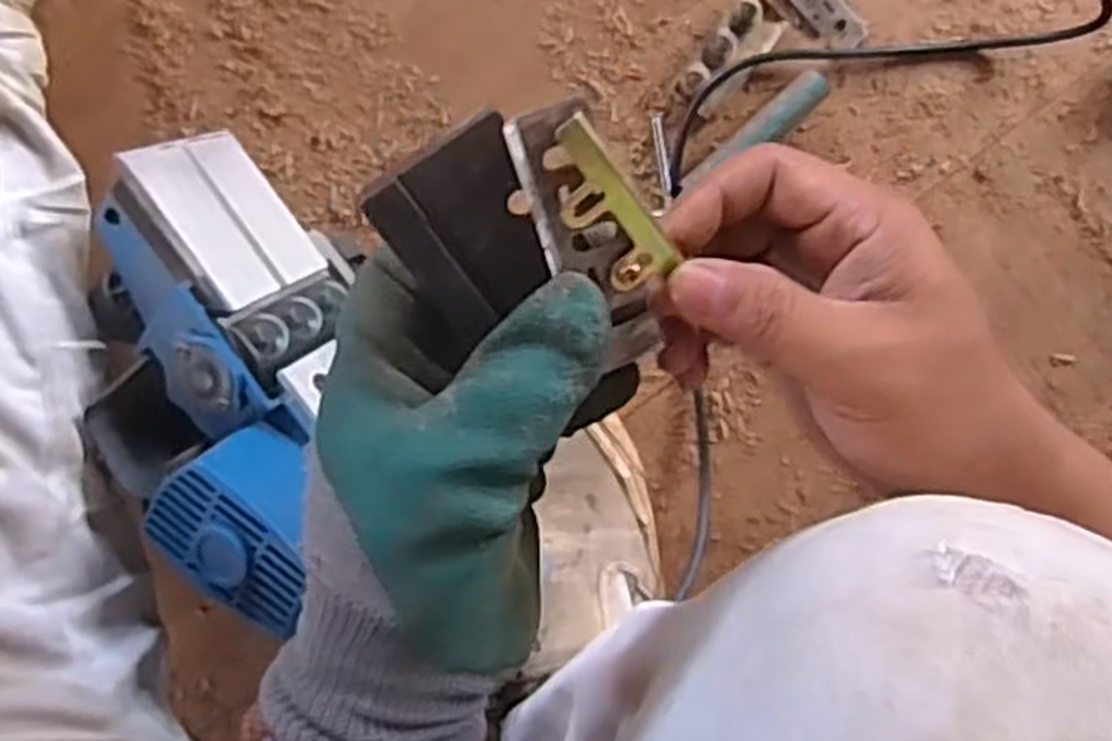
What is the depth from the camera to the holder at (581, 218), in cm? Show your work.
Edge pixels: (513, 119), (659, 345)
True size across the view ≈ 7.7 cm
Size in the image = √((659 − 513)² + (345 − 119)²) = 269 px
Focal length ≈ 1000 px
Depth = focal length × true size / size in the image = 1000 × 7.7 / 269 = 28.6 cm
